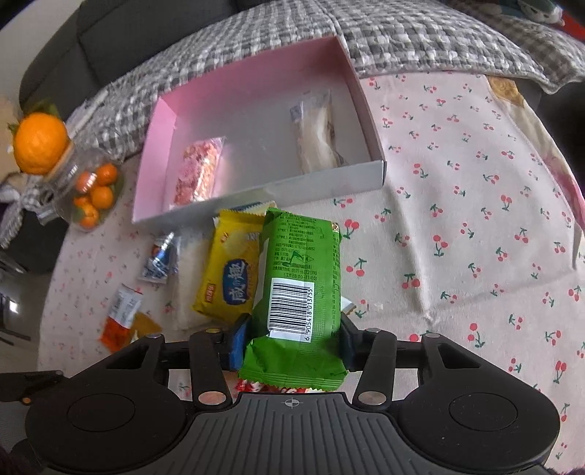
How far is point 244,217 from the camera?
213 mm

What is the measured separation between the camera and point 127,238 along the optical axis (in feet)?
1.054

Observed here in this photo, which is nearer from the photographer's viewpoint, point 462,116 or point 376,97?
point 462,116

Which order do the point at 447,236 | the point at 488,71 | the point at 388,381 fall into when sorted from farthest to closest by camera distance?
the point at 488,71, the point at 447,236, the point at 388,381

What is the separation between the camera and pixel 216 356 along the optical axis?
0.254 ft

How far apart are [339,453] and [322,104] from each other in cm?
28.4

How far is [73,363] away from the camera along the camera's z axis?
0.261 metres

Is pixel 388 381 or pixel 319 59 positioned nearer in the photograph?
pixel 388 381

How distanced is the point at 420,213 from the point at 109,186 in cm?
42.9

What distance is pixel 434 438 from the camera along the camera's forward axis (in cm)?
4.0

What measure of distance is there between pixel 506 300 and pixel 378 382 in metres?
0.169

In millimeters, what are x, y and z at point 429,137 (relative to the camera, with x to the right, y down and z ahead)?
(145, -121, 245)

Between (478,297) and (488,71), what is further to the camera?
(488,71)

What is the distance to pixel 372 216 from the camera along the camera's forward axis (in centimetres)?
22.4

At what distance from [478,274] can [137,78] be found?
30.66 inches

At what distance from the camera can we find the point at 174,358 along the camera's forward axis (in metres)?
0.082

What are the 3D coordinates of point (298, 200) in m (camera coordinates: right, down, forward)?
(0.005, -0.047, 0.241)

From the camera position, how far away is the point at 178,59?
44.0cm

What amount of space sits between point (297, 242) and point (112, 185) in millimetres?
375

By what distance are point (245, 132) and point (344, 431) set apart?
0.306 metres

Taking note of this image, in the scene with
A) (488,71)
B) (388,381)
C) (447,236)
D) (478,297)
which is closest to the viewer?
(388,381)

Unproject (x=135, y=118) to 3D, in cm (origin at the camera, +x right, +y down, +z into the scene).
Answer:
(-26.6, -22.6, 36.6)

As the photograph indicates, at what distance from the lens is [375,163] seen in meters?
0.196
